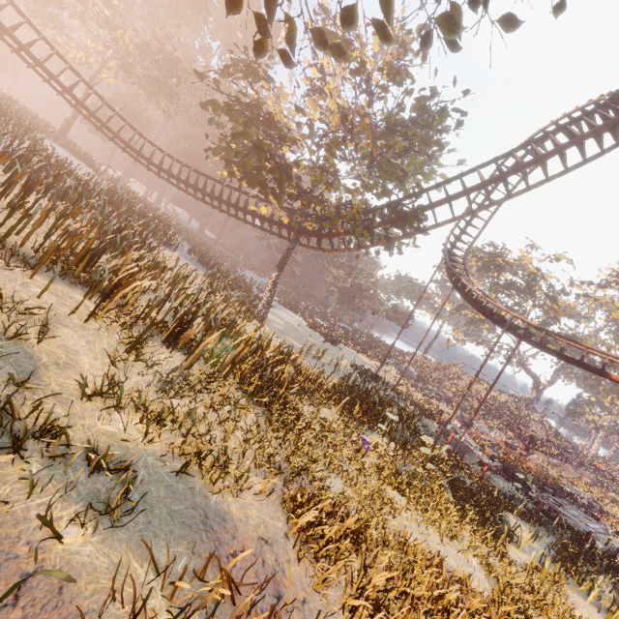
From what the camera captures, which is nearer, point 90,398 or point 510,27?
point 90,398

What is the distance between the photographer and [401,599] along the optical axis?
15.8 feet

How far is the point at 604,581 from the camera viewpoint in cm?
1423

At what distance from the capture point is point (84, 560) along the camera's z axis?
2.53 metres

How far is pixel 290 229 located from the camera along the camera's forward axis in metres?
21.4

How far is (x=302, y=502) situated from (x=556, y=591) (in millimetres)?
12666

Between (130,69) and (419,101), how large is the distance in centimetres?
3344

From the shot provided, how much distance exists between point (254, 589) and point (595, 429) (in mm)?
92286

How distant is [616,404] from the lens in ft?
206

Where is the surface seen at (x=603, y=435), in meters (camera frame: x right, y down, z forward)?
(62.48, 26.86, 65.88)

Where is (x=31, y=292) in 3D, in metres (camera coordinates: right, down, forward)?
(-5.00, -0.30, 5.56)

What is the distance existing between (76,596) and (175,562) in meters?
0.91

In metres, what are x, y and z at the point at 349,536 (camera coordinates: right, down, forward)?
(0.69, 3.90, 5.32)

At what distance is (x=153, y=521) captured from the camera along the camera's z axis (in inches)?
128

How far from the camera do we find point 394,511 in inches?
331

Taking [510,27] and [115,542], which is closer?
[115,542]

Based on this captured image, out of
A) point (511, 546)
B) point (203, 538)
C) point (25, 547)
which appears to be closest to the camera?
point (25, 547)

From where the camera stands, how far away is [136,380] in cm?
545

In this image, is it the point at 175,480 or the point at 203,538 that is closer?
the point at 203,538

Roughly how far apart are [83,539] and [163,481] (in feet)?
3.92

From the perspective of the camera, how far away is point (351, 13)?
3686 mm

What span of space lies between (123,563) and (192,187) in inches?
1061

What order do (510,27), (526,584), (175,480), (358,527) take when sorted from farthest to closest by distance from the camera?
(526,584) > (510,27) > (358,527) > (175,480)
